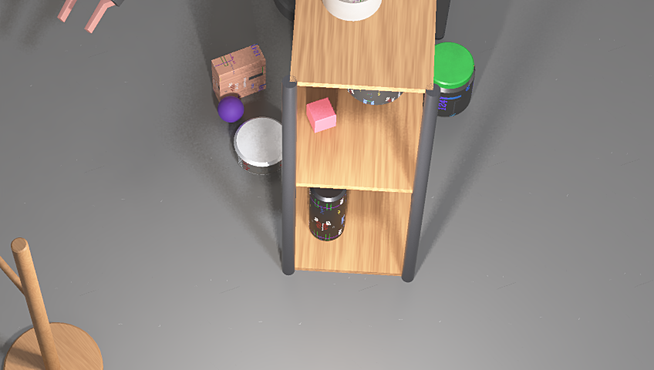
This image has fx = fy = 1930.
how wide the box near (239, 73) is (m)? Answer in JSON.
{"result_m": 0.08}

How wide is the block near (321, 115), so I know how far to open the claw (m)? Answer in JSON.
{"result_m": 0.04}

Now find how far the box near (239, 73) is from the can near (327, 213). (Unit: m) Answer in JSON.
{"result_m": 0.28}

